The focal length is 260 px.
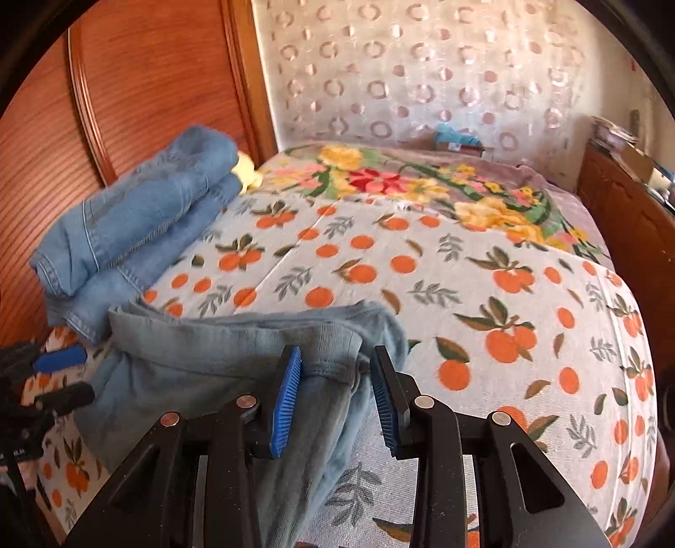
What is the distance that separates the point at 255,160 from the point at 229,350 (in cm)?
118.4

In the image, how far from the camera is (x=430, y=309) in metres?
0.176

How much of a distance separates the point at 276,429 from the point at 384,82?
75.83 inches

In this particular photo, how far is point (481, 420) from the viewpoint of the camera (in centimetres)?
7.0

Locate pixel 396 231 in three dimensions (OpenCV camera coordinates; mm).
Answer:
(59, -52, 242)

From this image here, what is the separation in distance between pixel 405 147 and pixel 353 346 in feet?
6.183

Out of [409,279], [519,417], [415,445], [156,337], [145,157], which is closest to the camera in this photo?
[415,445]

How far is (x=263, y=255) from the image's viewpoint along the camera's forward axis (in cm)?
23.7

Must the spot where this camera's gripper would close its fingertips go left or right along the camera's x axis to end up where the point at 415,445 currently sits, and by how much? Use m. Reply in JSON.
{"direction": "right", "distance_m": 0.023}

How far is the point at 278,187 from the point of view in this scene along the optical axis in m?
0.821

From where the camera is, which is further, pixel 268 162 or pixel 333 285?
pixel 268 162

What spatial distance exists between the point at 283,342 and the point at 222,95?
1.108 metres

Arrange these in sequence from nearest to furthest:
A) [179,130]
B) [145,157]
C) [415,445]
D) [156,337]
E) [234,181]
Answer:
[415,445], [156,337], [234,181], [145,157], [179,130]

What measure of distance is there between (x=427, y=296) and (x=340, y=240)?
0.097 meters

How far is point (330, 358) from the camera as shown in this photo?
0.124 metres

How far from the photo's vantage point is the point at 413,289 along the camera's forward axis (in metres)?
0.191

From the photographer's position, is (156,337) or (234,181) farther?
(234,181)

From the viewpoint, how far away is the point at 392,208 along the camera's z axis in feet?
0.887

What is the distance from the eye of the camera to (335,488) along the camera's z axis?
0.103 meters

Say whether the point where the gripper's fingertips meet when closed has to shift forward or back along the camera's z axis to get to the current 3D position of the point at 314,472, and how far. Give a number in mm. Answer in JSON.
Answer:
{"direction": "back", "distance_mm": 35}

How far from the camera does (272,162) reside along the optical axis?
1014 millimetres

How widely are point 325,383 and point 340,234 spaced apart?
0.160 meters

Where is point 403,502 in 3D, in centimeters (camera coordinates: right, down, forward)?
(3.4, 10.7, 9.5)

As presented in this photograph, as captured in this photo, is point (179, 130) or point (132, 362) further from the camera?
point (179, 130)

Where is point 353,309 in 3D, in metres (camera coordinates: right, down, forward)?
(0.011, 0.014, 0.158)

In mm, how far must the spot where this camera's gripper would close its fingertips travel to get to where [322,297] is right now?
72

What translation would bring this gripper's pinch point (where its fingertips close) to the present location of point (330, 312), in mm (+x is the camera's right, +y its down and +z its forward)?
(-3, -21, 31)
